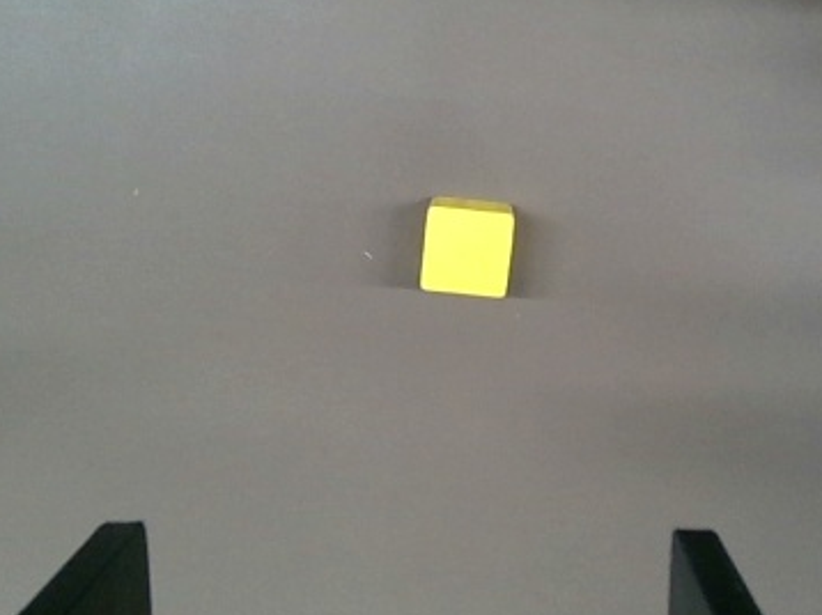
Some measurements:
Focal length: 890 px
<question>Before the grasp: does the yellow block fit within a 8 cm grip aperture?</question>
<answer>Yep</answer>
